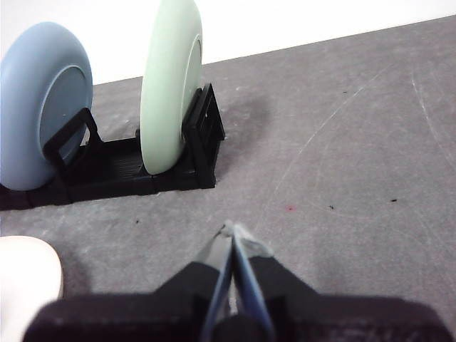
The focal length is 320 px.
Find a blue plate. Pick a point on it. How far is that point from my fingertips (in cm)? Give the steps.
Where the fingertips would meet: at (233, 232), depth ≈ 13.4 cm
Blue plate: at (46, 73), depth ≈ 32.2 cm
Forward = object depth − fingertip depth = 32.2 − 13.4 = 18.8 cm
Right of the fingertips ≈ -18.7 cm
Down from the fingertips ≈ -12.3 cm
Straight-line distance = √(forward² + right² + down²) = √(18.8² + (-18.7)² + (-12.3)²) = 29.2 cm
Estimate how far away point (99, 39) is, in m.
0.75
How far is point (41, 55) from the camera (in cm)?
31.4
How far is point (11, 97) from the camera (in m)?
0.29
